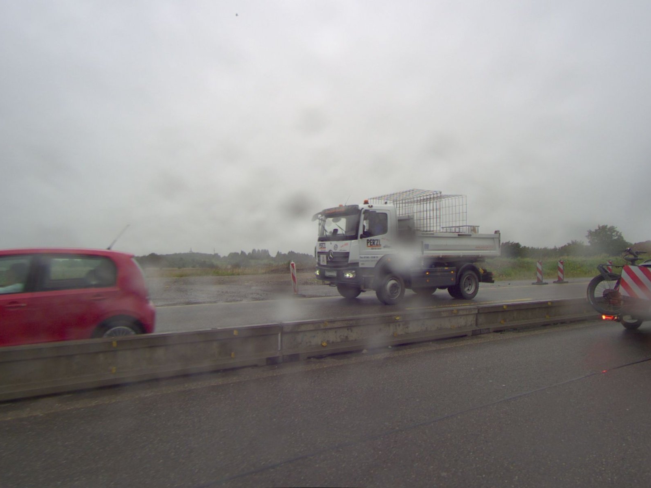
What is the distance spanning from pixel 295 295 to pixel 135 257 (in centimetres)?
854

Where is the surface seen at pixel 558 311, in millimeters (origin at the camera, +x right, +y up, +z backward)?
(3826, -1066, -6644)

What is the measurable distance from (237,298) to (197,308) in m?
0.61

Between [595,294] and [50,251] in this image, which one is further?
[595,294]

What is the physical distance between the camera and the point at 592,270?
6536 mm

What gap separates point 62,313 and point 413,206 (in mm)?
9791

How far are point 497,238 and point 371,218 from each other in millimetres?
5204

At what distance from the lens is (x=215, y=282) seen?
5749mm

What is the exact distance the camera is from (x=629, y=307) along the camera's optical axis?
19.4ft

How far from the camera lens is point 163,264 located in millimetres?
5357

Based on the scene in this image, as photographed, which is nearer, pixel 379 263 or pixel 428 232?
pixel 379 263

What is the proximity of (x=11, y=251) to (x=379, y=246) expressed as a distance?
878 centimetres

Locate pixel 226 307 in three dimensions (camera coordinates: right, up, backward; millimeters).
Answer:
(-1439, -883, -5786)

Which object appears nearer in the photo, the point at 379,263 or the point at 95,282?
the point at 95,282

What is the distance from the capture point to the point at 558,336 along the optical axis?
6573mm

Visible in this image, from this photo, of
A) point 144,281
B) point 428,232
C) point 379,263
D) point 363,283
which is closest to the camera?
point 144,281

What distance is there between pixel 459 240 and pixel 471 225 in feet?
3.28

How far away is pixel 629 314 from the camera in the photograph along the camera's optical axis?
5.90 meters

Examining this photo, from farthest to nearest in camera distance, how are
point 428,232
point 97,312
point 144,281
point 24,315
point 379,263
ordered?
point 428,232 → point 379,263 → point 144,281 → point 97,312 → point 24,315

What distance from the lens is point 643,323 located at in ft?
18.7

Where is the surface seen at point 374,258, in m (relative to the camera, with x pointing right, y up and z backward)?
(1.43, -0.39, -11.65)

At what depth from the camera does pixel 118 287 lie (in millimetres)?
5077

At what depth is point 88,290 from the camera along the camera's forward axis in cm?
482
